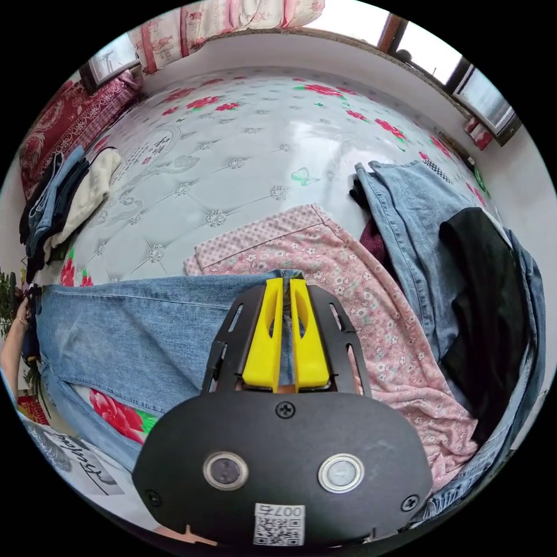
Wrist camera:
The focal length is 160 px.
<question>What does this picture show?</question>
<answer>A black and yellow gripper is over clothes spread on a pale, flower-patterned surface, with more clothing piled nearby and windows in the background.</answer>
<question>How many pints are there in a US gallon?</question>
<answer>Eight pints</answer>
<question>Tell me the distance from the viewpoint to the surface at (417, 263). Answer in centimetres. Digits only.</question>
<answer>21.3</answer>
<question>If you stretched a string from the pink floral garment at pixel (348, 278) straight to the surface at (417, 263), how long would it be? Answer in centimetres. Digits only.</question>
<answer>14.2</answer>
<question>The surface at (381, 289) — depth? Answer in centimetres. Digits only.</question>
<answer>19.3</answer>
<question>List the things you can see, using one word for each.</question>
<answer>Gripper, jeans, clothes, windows, curtain, hand</answer>
